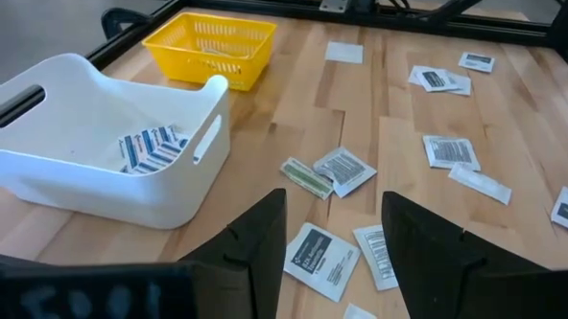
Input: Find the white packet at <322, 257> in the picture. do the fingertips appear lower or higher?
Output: Higher
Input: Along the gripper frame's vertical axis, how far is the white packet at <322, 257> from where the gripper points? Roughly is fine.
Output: Down: 12 cm
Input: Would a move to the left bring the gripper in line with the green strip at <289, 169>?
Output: Yes
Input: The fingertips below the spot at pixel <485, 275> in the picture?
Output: No
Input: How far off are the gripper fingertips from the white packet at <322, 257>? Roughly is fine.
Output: 16 cm
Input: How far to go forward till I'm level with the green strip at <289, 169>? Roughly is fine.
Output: 20 cm
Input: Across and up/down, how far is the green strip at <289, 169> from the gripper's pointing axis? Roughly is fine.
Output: Left: 3 cm, down: 8 cm
